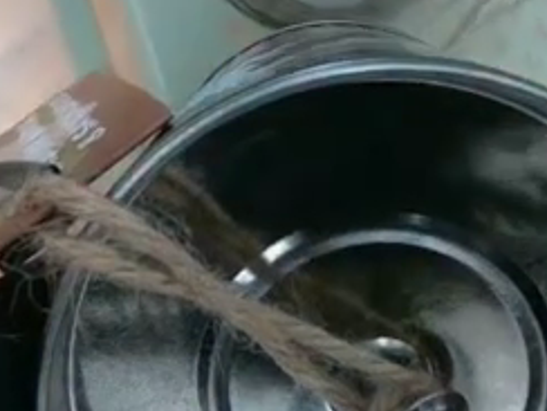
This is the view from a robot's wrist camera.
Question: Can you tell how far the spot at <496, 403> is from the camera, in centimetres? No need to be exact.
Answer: 9 cm.

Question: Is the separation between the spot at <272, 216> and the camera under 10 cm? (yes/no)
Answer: Yes.

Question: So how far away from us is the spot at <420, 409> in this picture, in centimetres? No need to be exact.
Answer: 8 cm.

